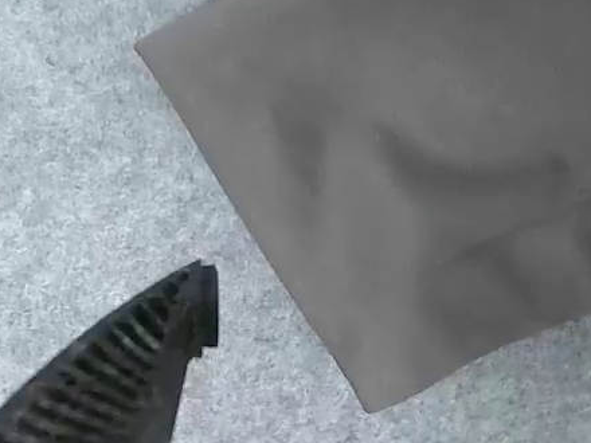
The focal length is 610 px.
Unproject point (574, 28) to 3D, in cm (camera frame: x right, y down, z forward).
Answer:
(9.5, -6.6, 21.5)

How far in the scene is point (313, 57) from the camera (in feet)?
0.715

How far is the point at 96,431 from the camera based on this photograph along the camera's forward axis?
0.282 ft

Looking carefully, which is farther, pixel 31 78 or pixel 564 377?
pixel 564 377

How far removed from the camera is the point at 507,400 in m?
0.251

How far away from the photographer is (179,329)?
112 millimetres

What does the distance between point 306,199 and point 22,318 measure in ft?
0.416

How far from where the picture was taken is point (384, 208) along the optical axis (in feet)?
0.759

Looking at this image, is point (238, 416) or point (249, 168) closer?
point (249, 168)

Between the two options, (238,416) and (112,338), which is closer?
(112,338)

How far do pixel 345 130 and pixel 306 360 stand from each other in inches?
3.66

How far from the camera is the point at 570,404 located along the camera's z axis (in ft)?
0.824

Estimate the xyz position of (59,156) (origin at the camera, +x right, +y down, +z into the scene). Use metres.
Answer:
(-0.090, -0.025, 0.228)

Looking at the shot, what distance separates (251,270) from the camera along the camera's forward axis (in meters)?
0.239

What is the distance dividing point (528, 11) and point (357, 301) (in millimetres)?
120

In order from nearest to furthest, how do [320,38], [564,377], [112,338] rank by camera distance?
[112,338] → [320,38] → [564,377]

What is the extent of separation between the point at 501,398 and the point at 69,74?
0.686 feet

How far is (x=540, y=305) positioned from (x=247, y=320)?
0.366 feet

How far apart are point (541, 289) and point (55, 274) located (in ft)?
0.618

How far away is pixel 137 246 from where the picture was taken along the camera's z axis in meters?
0.237

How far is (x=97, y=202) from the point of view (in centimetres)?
23.2

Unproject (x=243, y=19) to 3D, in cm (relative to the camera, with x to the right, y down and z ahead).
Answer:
(-1.8, -7.2, 21.3)

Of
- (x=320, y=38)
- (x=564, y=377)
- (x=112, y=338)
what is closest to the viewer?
(x=112, y=338)
